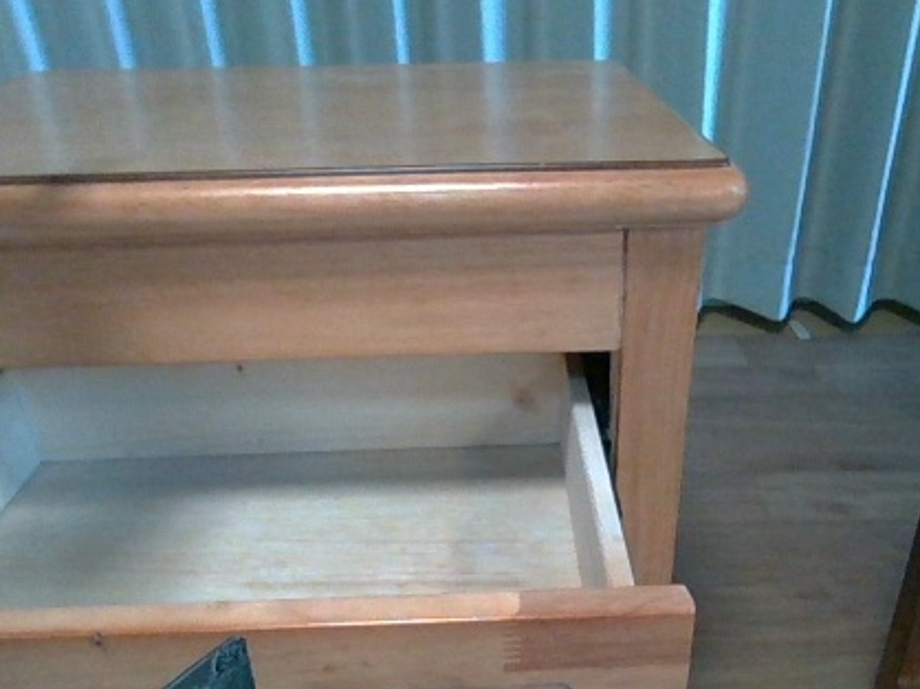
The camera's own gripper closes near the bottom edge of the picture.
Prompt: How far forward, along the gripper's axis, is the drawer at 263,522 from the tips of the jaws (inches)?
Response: 13 inches.

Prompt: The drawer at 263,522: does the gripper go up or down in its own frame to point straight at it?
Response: Down.

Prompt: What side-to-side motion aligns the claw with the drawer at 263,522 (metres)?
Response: 0.16 metres left.

